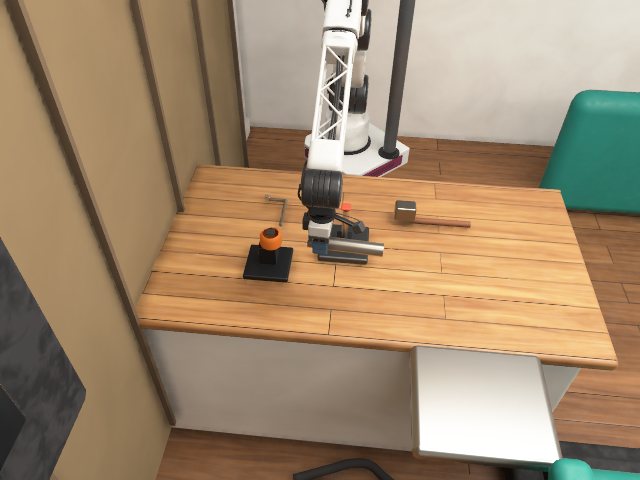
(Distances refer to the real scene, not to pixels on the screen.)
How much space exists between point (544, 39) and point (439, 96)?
2.147ft

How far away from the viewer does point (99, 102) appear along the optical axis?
4.183 feet

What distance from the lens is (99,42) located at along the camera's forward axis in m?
1.25

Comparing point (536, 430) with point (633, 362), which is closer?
point (536, 430)

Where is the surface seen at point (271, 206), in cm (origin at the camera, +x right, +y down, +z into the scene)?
(-17.1, -11.8, 191.6)

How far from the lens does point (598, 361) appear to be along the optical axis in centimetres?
148.2

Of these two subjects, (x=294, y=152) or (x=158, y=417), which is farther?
(x=294, y=152)

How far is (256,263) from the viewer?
66.65 inches

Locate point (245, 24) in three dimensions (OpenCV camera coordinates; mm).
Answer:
(-435, -1259, 3170)

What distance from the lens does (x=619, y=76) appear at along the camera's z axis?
3.17 metres

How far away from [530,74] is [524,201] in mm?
1601

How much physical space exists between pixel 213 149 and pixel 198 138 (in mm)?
206

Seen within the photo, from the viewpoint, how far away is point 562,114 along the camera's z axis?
337.6 centimetres

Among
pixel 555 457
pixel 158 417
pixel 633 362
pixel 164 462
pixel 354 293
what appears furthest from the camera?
pixel 633 362

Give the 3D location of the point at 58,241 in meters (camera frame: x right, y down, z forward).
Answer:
(-0.551, 0.003, 1.144)

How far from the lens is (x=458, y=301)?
162.1 centimetres

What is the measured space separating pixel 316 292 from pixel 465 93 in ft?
7.22

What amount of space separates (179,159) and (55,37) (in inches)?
31.94

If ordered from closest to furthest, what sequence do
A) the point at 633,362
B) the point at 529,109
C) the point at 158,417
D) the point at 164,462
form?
the point at 158,417, the point at 164,462, the point at 633,362, the point at 529,109

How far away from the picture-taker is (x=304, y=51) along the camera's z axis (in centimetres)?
325.2

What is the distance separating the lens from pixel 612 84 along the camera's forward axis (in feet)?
10.53

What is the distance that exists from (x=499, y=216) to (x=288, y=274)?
0.78 metres
